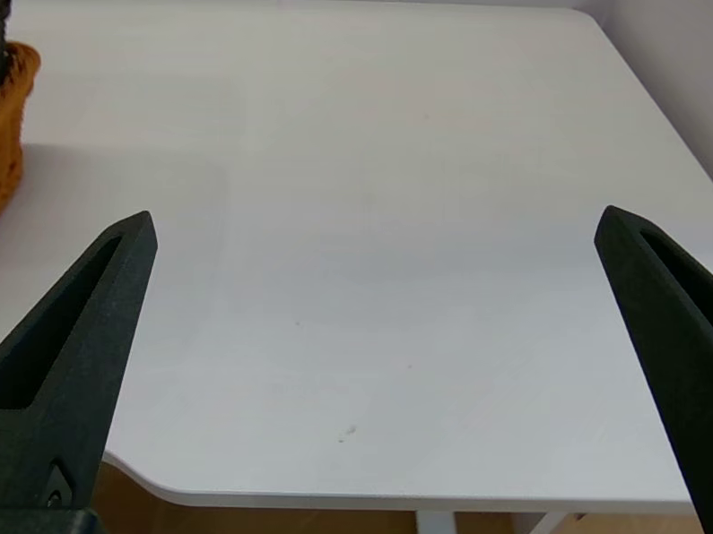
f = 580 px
Would you say the spot at pixel (557, 399) is behind the spot at pixel (661, 142), depth-wise, from the camera's view?
No.
Say the depth of the spot at pixel (514, 38). Use cm. Roughly is fine.
~66 cm.
How far apart, point to point, are the spot at pixel (557, 399) and the spot at pixel (661, 142) (cm)? Roughly is fine.
~31 cm.
Tell me: the spot at pixel (178, 43) or the spot at pixel (671, 170), which is nearer the camera?
The spot at pixel (671, 170).
Measured from the camera, is the spot at pixel (269, 266) farther than the spot at pixel (699, 392)?
Yes.
The spot at pixel (699, 392) from the spot at pixel (269, 266), distance (cm)? Roughly is fine.
~31 cm.
